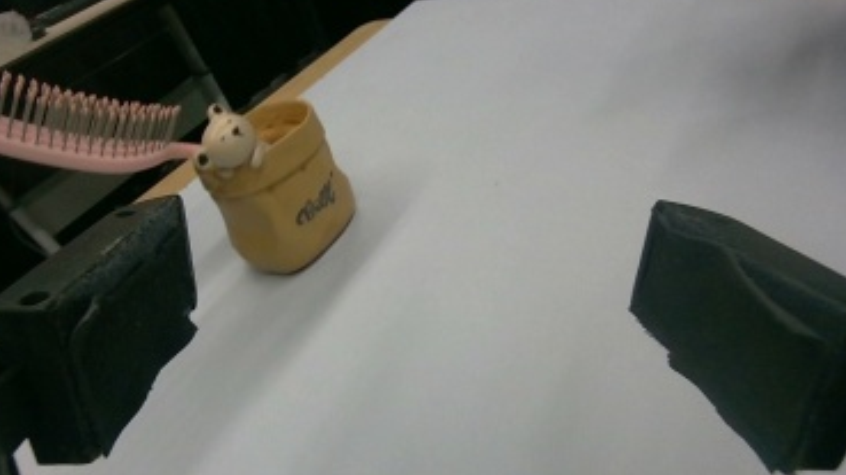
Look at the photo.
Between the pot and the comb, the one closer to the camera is the comb.
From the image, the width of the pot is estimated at 7.1 cm.
